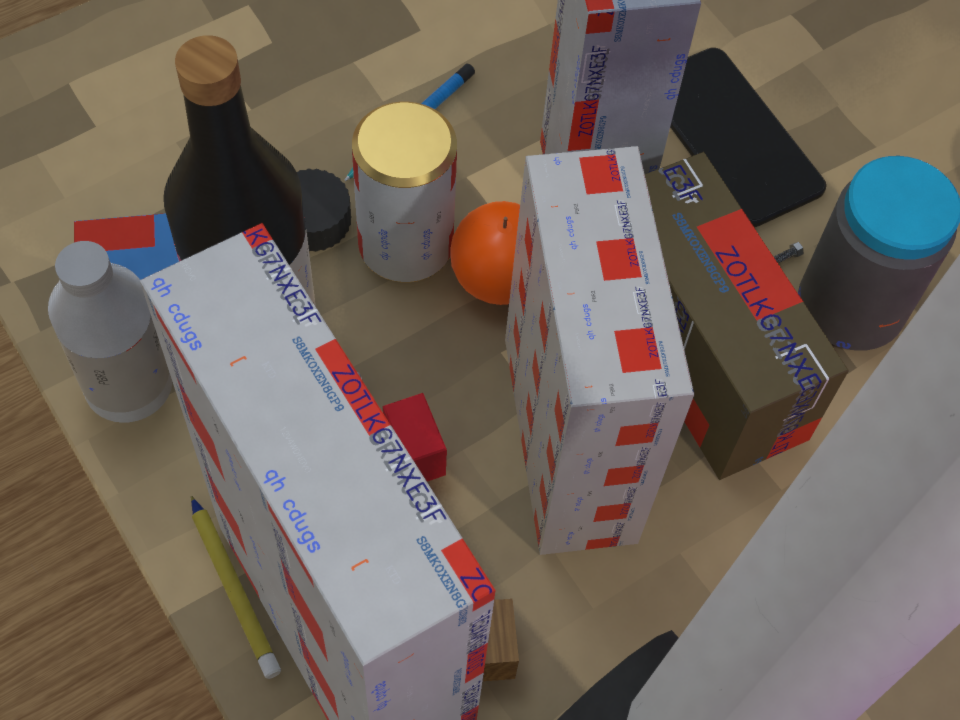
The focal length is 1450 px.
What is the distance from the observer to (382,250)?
966mm

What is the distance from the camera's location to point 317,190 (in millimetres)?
1004

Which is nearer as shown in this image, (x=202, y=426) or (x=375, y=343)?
(x=202, y=426)

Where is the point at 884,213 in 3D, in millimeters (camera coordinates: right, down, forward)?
(246, -89, 885)

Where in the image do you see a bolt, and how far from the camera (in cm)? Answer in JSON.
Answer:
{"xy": [790, 252], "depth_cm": 101.6}

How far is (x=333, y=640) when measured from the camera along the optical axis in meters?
0.620

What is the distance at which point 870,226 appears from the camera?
880 mm

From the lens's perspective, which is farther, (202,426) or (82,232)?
(82,232)

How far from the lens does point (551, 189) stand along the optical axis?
0.785 meters

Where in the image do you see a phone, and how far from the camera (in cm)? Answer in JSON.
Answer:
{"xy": [742, 139], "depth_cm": 105.9}

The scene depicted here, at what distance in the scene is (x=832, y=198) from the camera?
3.436 ft

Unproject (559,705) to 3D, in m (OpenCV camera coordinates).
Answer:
(0.047, 0.206, 0.867)

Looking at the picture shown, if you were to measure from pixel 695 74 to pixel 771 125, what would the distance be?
0.070 metres

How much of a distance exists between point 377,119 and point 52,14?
1.111 meters

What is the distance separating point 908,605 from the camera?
0.472 m

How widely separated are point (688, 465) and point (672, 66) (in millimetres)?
255

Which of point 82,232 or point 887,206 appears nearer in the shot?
point 887,206

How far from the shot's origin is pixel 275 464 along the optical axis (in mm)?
605

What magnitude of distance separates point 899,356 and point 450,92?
68.0 cm
